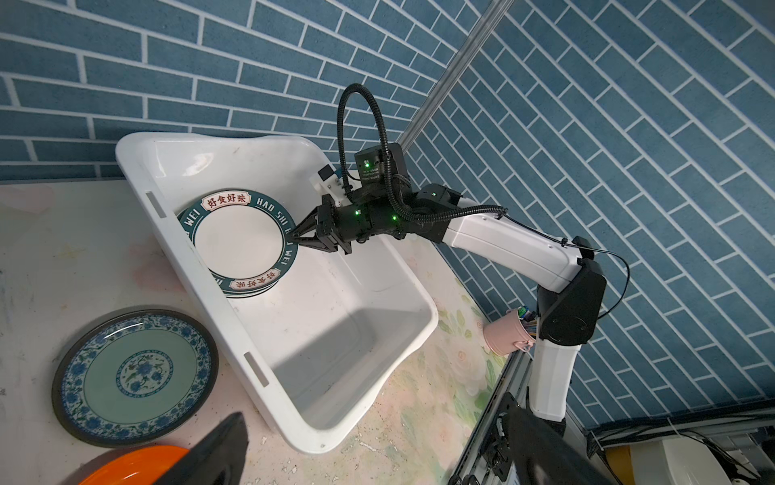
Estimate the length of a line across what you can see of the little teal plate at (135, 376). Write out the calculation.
Real size ≈ 14.6 cm
Edge pixels: (107, 321), (162, 435)
Size in the image = √((162 − 107)² + (435 − 321)²) = 127 px
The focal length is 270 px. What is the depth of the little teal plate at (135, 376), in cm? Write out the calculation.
Distance from the camera = focal length × real size / size in the image = 270 × 14.6 / 127 = 31.0 cm
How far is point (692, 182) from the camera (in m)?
0.560
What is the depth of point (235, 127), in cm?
52.1
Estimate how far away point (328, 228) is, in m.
0.418
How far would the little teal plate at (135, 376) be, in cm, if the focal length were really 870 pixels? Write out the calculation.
Distance from the camera = focal length × real size / size in the image = 870 × 14.6 / 127 = 100.0 cm
